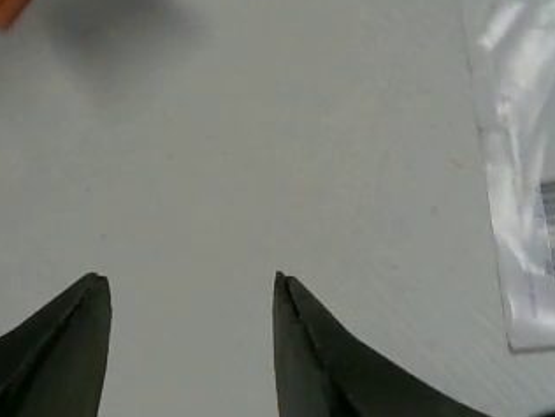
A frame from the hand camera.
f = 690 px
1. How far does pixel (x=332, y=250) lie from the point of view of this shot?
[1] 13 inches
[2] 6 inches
[1] 13 inches
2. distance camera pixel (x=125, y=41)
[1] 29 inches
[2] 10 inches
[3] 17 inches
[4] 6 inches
[3] 17 inches
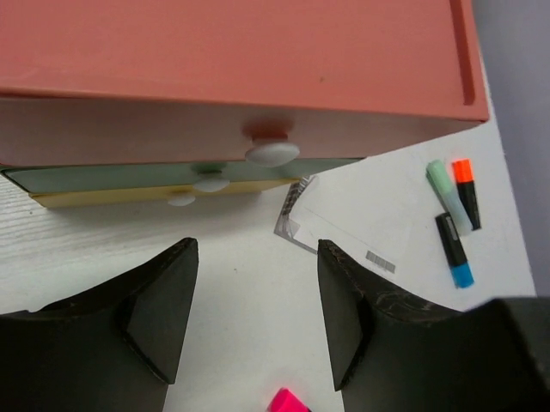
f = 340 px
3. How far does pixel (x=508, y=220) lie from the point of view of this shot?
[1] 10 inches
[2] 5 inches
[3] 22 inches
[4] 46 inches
[3] 22 inches
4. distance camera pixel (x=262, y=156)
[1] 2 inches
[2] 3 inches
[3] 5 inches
[3] 5 inches
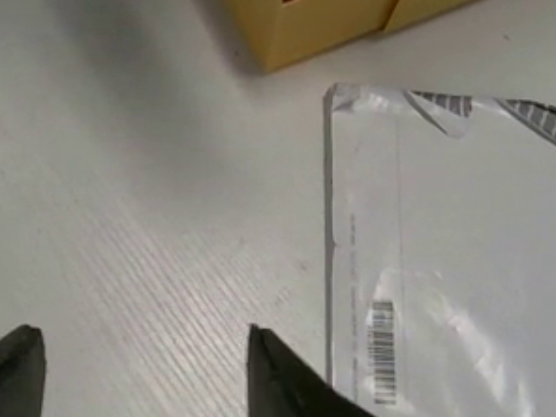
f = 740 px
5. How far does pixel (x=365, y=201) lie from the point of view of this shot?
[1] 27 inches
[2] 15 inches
[2] 15 inches
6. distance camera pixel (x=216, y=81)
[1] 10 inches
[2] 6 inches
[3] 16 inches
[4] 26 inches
[3] 16 inches
